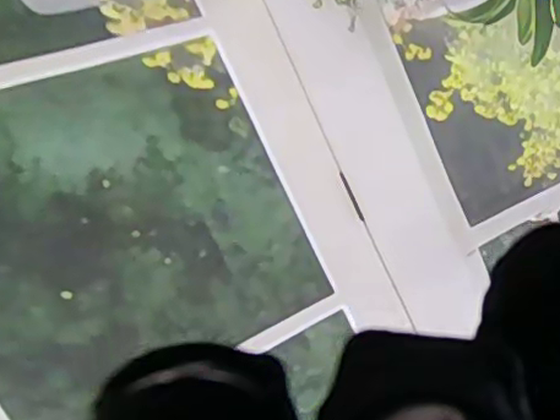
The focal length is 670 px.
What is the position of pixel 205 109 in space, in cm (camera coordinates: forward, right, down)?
(49.8, -4.5, -6.6)

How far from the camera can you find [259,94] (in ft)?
1.683

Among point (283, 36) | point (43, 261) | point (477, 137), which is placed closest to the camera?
point (43, 261)

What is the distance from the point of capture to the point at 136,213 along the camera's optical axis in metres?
0.472

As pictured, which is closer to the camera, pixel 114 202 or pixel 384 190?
pixel 114 202

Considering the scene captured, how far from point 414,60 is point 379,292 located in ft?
0.634

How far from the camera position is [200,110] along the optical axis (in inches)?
19.55

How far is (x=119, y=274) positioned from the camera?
1.511ft

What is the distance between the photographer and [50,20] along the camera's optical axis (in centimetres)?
47.0

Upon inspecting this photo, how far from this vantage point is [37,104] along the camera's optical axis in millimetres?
461

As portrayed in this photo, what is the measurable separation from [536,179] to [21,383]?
434mm

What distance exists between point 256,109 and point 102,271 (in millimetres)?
152

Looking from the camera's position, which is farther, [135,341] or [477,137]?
[477,137]

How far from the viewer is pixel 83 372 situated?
0.444m

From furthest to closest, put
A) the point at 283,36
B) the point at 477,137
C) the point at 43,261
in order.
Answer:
1. the point at 477,137
2. the point at 283,36
3. the point at 43,261

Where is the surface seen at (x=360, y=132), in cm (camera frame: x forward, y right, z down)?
(53.8, 6.5, -6.1)

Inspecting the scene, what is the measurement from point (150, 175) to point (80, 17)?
0.101 metres

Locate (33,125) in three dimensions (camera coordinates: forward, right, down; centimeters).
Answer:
(45.8, -13.6, -4.7)

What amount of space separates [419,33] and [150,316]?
30.7cm

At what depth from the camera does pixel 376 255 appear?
532 millimetres

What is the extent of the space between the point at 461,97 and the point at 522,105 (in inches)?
2.70

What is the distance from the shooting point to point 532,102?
1.981 ft

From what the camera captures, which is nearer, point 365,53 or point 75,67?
point 75,67
